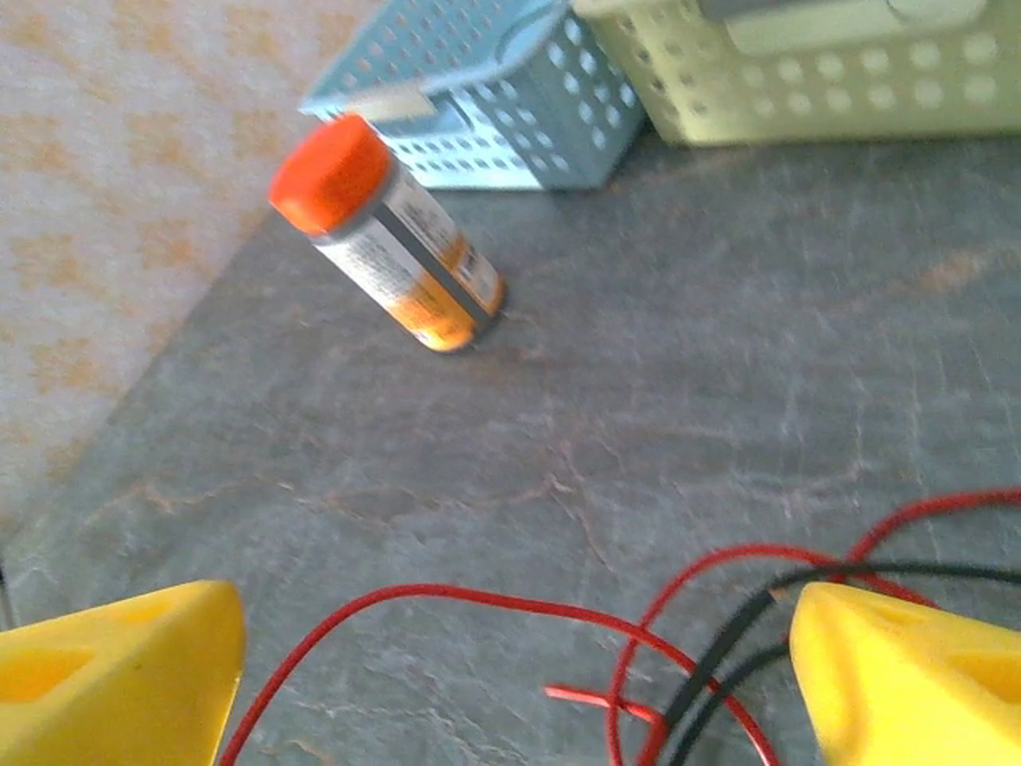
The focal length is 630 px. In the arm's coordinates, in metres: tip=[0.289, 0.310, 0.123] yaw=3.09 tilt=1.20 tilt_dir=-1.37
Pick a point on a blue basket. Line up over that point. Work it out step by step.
Blue basket: pixel (480, 96)
Spot straight below the gripper: (736, 724)
Error right in the image ≈ -0.040 m
Error up in the image ≈ 0.248 m
Image right, in the arm's axes = (cos(yaw), sin(yaw)) = (cos(3.09), sin(3.09)) = (-0.999, 0.052)
Image up, in the arm's axes = (-sin(yaw), cos(yaw)) = (-0.052, -0.999)
Move = error right × image right + error up × image up = -0.040 × (-0.999, 0.052) + 0.248 × (-0.052, -0.999) = (0.027, -0.250) m
New position = tip + move = (0.289, 0.310) + (0.027, -0.250) = (0.316, 0.060) m
Length of the move = √(0.027² + (-0.250)²) = 0.251 m
Lined up before the move (within 0.02 m)? 0.251 ≥ 0.02, so no
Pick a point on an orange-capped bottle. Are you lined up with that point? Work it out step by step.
Orange-capped bottle: pixel (386, 238)
Spot straight below the gripper: (736, 724)
Error right in the image ≈ -0.084 m
Error up in the image ≈ 0.176 m
Image right, in the arm's axes = (cos(yaw), sin(yaw)) = (cos(3.09), sin(3.09)) = (-0.999, 0.052)
Image up, in the arm's axes = (-sin(yaw), cos(yaw)) = (-0.052, -0.999)
Move = error right × image right + error up × image up = -0.084 × (-0.999, 0.052) + 0.176 × (-0.052, -0.999) = (0.075, -0.180) m
New position = tip + move = (0.289, 0.310) + (0.075, -0.180) = (0.364, 0.130) m
Length of the move = √(0.075² + (-0.180)²) = 0.195 m
Lined up (within 0.02 m)? 0.195 ≥ 0.02, so no
